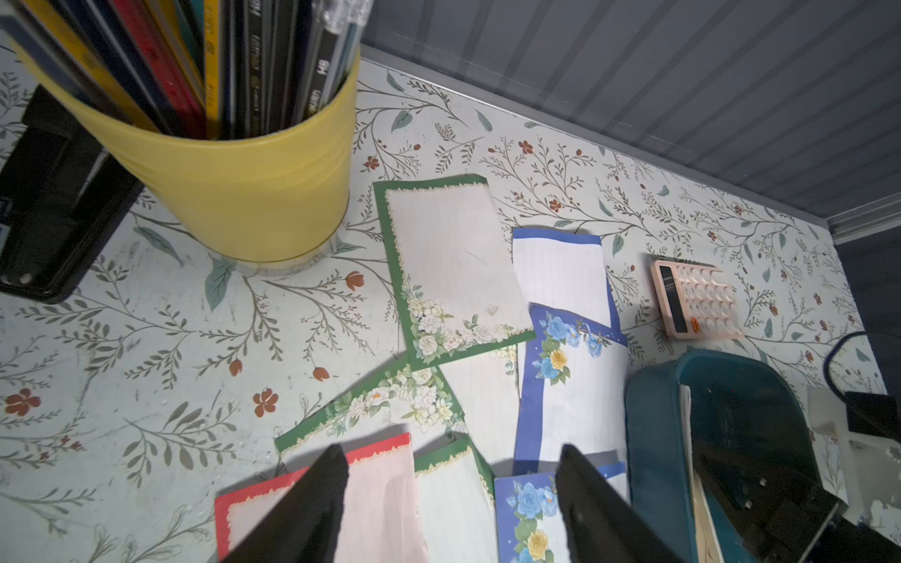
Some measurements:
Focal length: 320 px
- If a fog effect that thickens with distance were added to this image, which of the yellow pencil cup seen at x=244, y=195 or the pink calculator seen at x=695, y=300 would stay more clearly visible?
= the yellow pencil cup
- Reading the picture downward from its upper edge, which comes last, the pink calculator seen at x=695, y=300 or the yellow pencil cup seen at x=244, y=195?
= the pink calculator
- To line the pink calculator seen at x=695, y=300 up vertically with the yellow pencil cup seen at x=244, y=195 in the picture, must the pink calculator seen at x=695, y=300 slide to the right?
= no
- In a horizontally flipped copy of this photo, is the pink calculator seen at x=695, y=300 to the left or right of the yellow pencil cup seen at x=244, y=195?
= left
